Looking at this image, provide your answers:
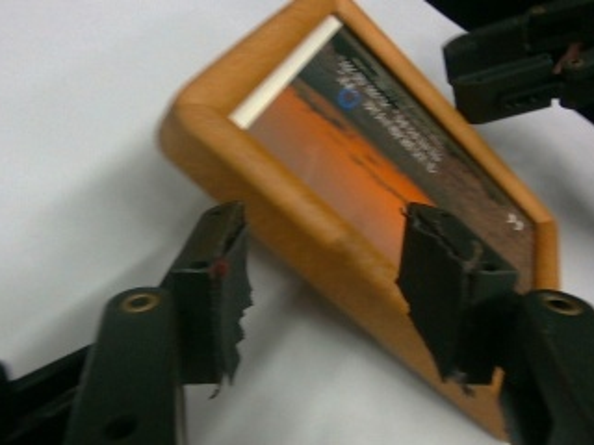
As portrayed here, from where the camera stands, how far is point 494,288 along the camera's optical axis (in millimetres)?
73

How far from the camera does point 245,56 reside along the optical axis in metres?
0.137

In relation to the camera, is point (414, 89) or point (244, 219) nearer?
point (244, 219)

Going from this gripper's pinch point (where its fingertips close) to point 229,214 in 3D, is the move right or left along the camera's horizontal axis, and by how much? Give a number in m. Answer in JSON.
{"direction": "left", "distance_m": 0.023}

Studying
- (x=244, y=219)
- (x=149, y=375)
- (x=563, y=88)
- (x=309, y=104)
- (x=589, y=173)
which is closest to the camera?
(x=149, y=375)

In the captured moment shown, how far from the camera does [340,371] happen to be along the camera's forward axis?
0.146 meters

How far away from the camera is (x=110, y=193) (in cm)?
15.2

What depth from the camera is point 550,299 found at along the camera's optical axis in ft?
0.227

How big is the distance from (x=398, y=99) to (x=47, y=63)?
0.517 feet

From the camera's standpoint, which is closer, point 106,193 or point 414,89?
point 106,193

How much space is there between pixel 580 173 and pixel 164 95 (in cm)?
28.8

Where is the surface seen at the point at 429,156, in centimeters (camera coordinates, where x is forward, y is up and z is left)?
(18.3, 3.0, -6.0)

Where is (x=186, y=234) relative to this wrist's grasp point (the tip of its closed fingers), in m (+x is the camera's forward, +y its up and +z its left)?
(0.042, -0.003, 0.050)

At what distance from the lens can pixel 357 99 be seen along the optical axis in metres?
0.166

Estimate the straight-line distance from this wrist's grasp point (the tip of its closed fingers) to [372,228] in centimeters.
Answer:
2.8

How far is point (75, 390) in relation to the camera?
0.062m

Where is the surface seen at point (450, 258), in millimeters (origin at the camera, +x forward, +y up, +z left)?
(79, -7, -30)

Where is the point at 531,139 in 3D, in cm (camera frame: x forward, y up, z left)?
(29.6, 6.0, -17.1)

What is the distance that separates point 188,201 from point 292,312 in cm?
6.1

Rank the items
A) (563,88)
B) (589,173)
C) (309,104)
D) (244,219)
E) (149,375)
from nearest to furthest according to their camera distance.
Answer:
(149,375), (244,219), (309,104), (563,88), (589,173)

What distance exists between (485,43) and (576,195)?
0.429ft

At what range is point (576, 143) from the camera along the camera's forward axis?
1.044 ft

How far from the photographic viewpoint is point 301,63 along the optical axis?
15.3 cm

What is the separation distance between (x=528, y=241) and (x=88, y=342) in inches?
8.00

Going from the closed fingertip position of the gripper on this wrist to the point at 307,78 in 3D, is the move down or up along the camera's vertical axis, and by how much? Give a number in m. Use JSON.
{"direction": "up", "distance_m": 0.057}

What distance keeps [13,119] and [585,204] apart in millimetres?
327

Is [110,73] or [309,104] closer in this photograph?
[309,104]
